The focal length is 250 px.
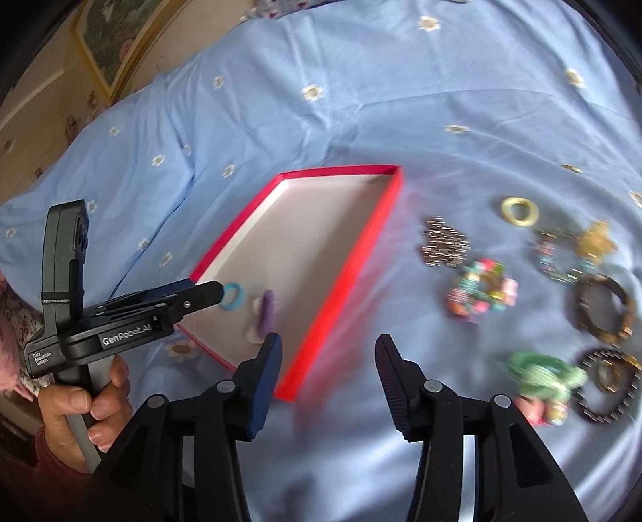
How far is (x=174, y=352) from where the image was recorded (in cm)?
24.7

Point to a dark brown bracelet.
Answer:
(604, 306)

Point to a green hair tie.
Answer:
[542, 371]

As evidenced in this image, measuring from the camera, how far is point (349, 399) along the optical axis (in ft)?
0.492

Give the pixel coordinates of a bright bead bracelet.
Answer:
(482, 290)

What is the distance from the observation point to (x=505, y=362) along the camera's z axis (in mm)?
121

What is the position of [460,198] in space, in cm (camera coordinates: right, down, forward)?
(14.6, -8.3, 23.2)

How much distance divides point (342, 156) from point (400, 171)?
0.166m

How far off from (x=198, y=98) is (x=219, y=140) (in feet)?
0.612

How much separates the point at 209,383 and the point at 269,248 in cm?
17.8

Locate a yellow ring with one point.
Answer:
[520, 210]

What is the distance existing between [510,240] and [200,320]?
1.135 feet

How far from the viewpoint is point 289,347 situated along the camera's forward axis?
203 mm

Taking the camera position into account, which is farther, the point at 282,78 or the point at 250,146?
the point at 250,146

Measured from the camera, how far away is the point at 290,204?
35.9cm

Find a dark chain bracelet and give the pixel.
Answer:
(583, 404)

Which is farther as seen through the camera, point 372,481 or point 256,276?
point 256,276

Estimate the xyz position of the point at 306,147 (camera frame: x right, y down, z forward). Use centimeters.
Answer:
(-4.4, -28.1, 49.3)

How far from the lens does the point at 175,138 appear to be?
676 millimetres

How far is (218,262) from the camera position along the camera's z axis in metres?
0.323

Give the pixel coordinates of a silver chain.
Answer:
(443, 241)

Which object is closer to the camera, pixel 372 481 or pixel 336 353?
pixel 372 481

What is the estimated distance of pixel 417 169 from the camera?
0.288m
